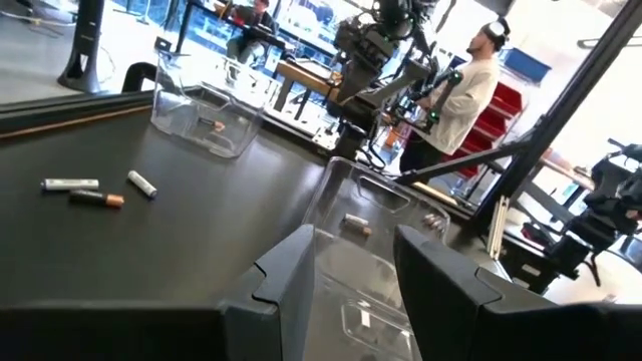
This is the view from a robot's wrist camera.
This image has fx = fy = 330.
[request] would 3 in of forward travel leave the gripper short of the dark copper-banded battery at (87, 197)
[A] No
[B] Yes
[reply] B
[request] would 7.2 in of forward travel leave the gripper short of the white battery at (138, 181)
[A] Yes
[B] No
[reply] A
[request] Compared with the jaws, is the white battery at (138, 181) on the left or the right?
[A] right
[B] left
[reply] B
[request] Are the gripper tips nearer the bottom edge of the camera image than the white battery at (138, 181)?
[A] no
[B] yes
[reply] B
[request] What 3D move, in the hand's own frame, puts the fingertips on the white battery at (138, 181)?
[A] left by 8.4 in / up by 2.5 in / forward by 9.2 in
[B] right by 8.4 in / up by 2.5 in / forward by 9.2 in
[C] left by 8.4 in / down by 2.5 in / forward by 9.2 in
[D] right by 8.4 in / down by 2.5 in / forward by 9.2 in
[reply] C
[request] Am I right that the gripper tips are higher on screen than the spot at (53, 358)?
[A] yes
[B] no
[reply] A
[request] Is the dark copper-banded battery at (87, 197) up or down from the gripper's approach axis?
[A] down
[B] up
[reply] A
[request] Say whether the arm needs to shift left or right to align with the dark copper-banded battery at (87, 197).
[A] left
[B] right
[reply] A
